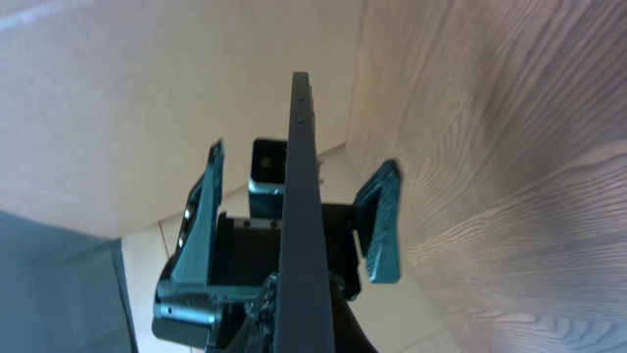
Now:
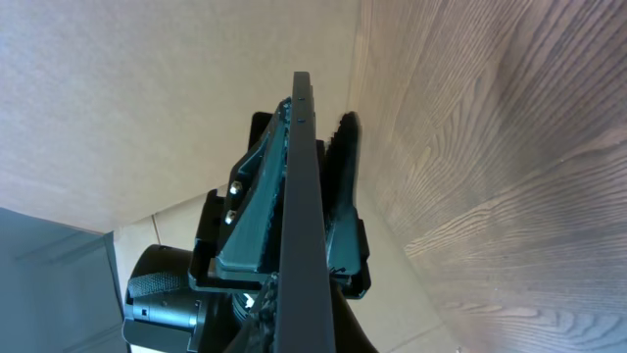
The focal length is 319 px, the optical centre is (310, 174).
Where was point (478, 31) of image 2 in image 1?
[474, 51]
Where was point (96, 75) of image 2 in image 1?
[110, 90]
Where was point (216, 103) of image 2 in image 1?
[223, 114]
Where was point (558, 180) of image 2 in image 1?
[552, 193]
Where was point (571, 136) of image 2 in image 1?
[563, 152]
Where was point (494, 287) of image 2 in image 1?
[494, 293]
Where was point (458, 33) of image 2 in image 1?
[456, 52]
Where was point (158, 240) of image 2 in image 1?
[165, 247]
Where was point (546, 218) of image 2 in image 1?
[541, 228]
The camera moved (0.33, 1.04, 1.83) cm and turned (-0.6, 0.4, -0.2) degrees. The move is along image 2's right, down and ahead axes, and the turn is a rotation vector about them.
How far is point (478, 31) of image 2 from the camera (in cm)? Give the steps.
In image 1: (474, 51)
Lens distortion: small
With the camera's turn undone = (474, 51) rotated by (0.6, -0.4, 0.2) degrees = (472, 48)
Parallax in y = 48 − 31 = 17 px
Pixels from centre = 48 − 174 = -126 px
Depth = (focal length × move down − pixels from centre × move ahead) / parallax = (319 × 1.04 − (-126) × 1.83) / 17 = (331.76 − (-230.58)) / 17 = 562.34 / 17 = 33.1 cm
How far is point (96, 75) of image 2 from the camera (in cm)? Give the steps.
In image 1: (110, 90)
Lens distortion: small
With the camera's turn undone = (110, 90) rotated by (0.6, -0.4, 0.2) degrees = (107, 85)
Parallax in x = 107 − 96 = 11 px
Pixels from centre = 107 − 310 = -203 px
Depth = (focal length × move right − pixels from centre × move ahead) / parallax = (319 × 0.33 − (-203) × 1.83) / 11 = (105.27 − (-371.49)) / 11 = 476.76 / 11 = 43.3 cm
